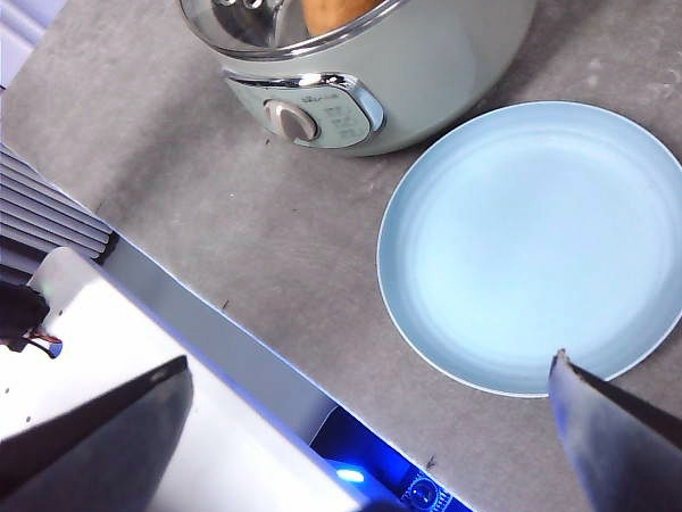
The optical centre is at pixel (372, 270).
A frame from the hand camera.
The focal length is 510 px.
**Question:** What would the camera-frame (x forward, y right, z down) coordinates of the lid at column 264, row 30 be, in inches, if you shifted the origin to the gripper's fingertips?
**Answer:** (11.0, -3.4, -8.6)

**Question:** What is the position of the knob relative to the gripper's fingertip point, as x, y, z in inches with camera axes x forward, y right, z down?
**Answer:** (8.6, -2.2, -5.0)

